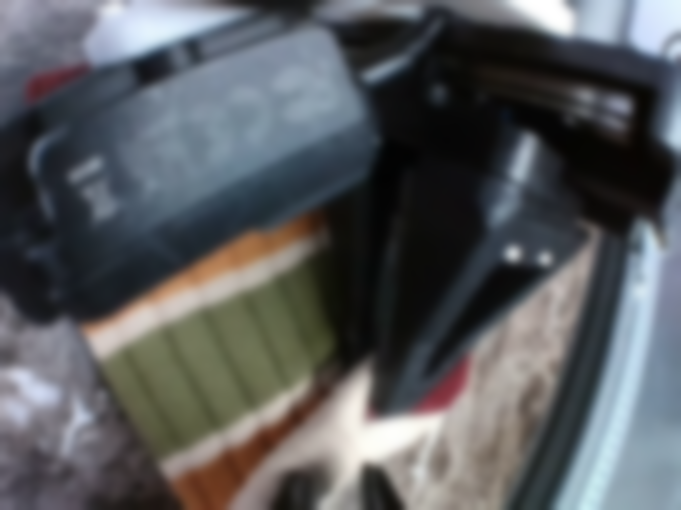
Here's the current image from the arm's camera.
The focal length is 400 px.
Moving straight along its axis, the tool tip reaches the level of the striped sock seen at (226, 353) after 2.4 cm.
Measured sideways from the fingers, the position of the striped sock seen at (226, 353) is 2.9 cm to the left.
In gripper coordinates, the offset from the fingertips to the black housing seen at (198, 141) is 1.5 cm to the left, 8.1 cm up and 2.4 cm back.
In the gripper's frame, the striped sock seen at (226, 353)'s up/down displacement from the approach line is 2.2 cm up.
